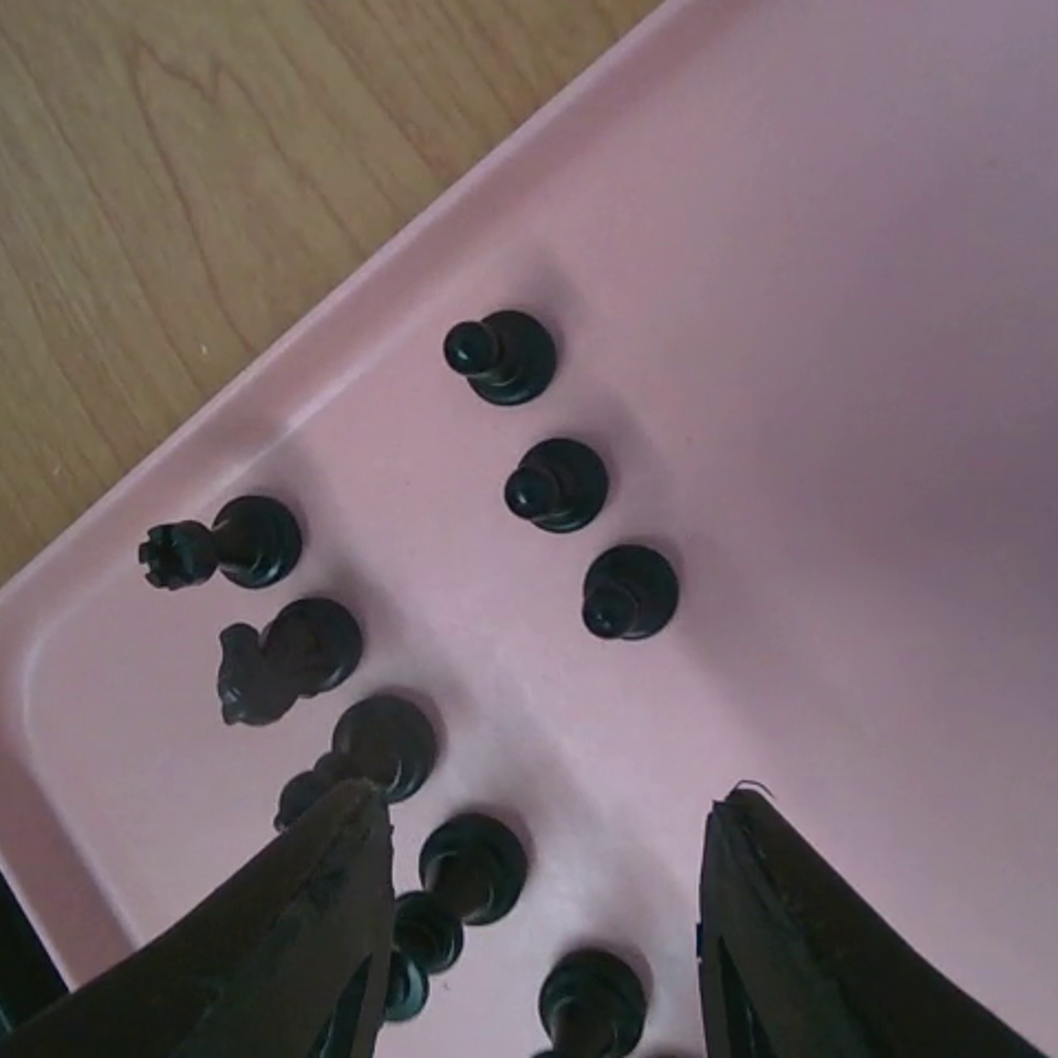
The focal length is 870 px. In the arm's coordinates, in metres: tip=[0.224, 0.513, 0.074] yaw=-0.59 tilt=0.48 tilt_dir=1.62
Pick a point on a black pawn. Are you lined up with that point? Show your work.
Black pawn: at (503, 353)
Where the gripper would land: (651, 707)
Gap right in the picture ≈ -0.019 m
Gap up in the picture ≈ 0.057 m
Picture right, in the arm's axes = (cos(yaw), sin(yaw)) = (cos(-0.59), sin(-0.59)) = (0.831, -0.556)
Picture up, in the arm's axes = (-sin(yaw), cos(yaw)) = (0.556, 0.831)
Move = gap right × picture right + gap up × picture up = -0.019 × (0.831, -0.556) + 0.057 × (0.556, 0.831) = (0.016, 0.058) m
Goal = tip + move = (0.224, 0.513) + (0.016, 0.058) = (0.240, 0.571) m
Length of the move = √(0.016² + 0.058²) = 0.060 m
Lined up (within 0.02 m)? 0.060 ≥ 0.02, so no
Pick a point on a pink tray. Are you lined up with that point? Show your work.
Pink tray: at (884, 274)
Where the gripper would land: (651, 707)
Gap right in the picture ≈ 0.035 m
Gap up in the picture ≈ 0.069 m
Picture right, in the arm's axes = (cos(yaw), sin(yaw)) = (cos(-0.59), sin(-0.59)) = (0.831, -0.556)
Picture up, in the arm's axes = (-sin(yaw), cos(yaw)) = (0.556, 0.831)
Move = gap right × picture right + gap up × picture up = 0.035 × (0.831, -0.556) + 0.069 × (0.556, 0.831) = (0.067, 0.038) m
Goal = tip + move = (0.224, 0.513) + (0.067, 0.038) = (0.291, 0.551) m
Length of the move = √(0.067² + 0.038²) = 0.077 m
Lined up (within 0.02 m)? 0.077 ≥ 0.02, so no
